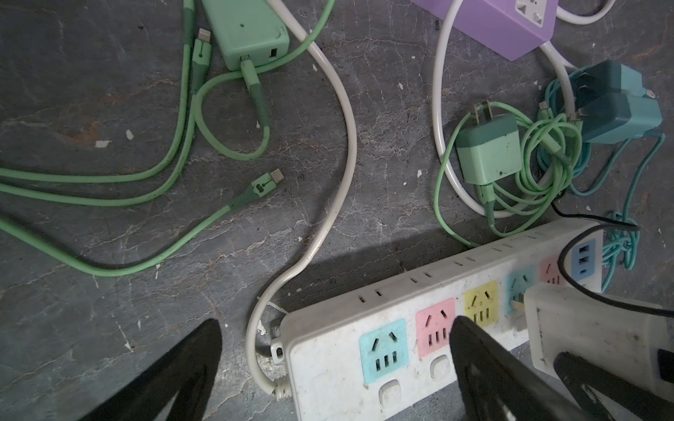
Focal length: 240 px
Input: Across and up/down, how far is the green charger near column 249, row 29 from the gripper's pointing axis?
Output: The gripper should go 1.9 in left and 4.3 in up.
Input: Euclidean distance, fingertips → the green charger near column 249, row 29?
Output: It's 6.1 in.
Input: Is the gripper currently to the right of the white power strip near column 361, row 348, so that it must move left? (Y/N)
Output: N
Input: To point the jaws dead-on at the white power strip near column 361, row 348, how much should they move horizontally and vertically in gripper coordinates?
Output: Go 0.7 in right and 2.3 in down.
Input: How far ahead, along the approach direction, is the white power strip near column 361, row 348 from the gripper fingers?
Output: 1.3 in forward.
